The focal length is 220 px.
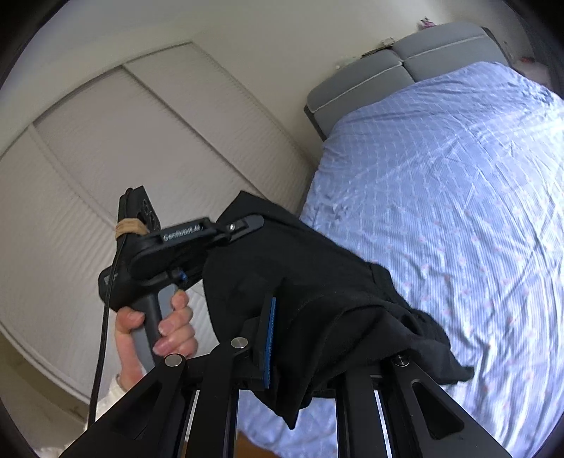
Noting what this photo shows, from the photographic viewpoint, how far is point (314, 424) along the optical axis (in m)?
0.402

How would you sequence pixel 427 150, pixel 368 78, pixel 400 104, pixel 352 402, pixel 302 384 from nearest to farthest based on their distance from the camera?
pixel 352 402 → pixel 302 384 → pixel 427 150 → pixel 400 104 → pixel 368 78

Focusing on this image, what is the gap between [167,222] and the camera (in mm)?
1148

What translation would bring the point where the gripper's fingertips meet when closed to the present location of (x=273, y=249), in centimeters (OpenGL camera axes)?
(-1.3, 3.0, -9.4)

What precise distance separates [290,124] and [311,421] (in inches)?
91.93

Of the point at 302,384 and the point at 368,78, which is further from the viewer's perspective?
the point at 368,78

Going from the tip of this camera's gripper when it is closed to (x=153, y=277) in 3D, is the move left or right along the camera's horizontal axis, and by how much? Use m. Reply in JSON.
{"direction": "left", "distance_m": 0.117}

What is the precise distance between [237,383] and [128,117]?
167.0 cm

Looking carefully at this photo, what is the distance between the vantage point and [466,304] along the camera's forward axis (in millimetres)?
329

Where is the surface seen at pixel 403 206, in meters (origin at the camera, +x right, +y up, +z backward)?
(0.385, 0.119, -0.631)

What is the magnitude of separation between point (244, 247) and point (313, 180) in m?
1.140

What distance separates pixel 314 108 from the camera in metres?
1.586

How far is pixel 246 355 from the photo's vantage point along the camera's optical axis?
0.257ft

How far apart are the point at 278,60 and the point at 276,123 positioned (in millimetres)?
704

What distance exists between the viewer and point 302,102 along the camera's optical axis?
5.845ft

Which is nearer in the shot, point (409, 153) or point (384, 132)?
point (409, 153)

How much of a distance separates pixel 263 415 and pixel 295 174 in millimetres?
1989

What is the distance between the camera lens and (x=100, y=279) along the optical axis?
134 mm

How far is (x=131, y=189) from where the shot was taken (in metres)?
0.185

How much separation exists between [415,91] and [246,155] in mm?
1363

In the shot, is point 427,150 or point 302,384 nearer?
point 302,384

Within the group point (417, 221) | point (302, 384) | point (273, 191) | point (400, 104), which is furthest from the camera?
point (273, 191)

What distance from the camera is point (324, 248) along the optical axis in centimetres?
23.4

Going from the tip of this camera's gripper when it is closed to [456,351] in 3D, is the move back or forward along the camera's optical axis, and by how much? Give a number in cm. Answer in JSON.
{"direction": "forward", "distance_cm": 16.3}

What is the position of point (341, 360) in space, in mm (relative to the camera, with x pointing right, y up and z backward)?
(22, -46, -74)

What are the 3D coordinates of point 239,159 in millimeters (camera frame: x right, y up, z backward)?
(-364, 661, -1613)

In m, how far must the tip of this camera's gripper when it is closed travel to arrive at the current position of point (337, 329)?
0.049
